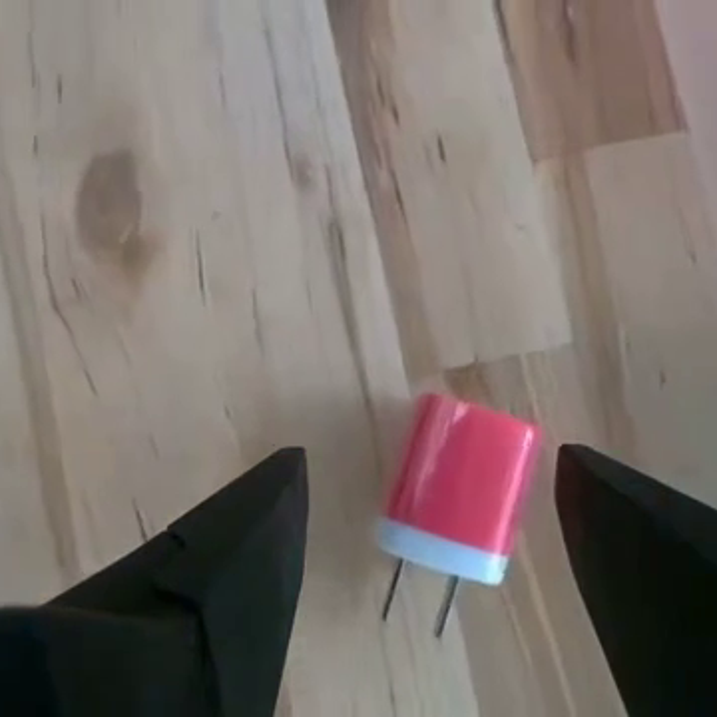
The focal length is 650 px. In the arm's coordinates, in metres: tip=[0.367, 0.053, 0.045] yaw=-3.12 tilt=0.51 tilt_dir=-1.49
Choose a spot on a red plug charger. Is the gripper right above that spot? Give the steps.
Red plug charger: at (461, 488)
Going straight down, the gripper lands at: (437, 465)
Error right in the image ≈ 0.006 m
Error up in the image ≈ -0.005 m
Image right, in the arm's axes = (cos(yaw), sin(yaw)) = (cos(-3.12), sin(-3.12)) = (-1.000, -0.022)
Image up, in the arm's axes = (-sin(yaw), cos(yaw)) = (0.022, -1.000)
Move = error right * image right + error up * image up = 0.006 * (-1.000, -0.022) + (-0.005) * (0.022, -1.000) = (-0.006, 0.005) m
Goal = tip + move = (0.367, 0.053) + (-0.006, 0.005) = (0.361, 0.058) m
Length of the move = sqrt((-0.006)^2 + 0.005^2) = 0.008 m
Lined up (within 0.02 m)? 0.008 < 0.02, so yes
